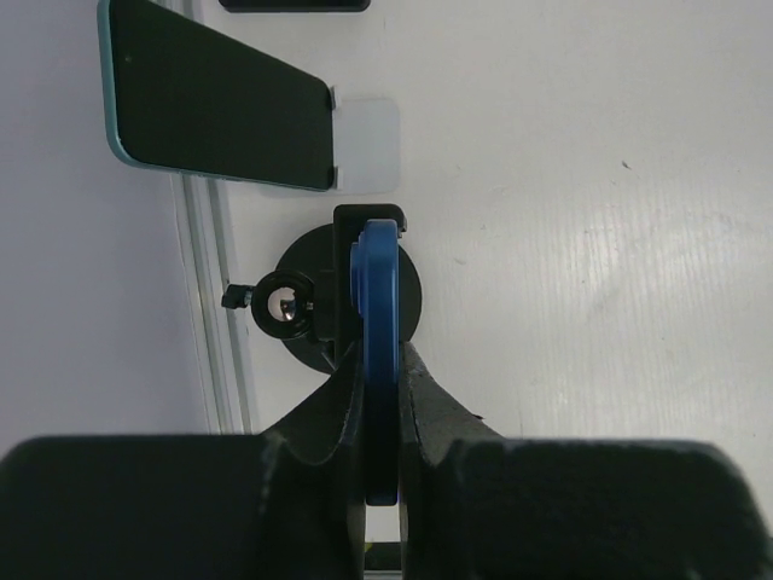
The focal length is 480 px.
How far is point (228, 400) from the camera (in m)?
0.393
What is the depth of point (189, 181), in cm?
38.7
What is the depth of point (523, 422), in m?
0.352
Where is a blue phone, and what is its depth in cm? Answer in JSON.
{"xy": [199, 103], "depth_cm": 21.8}
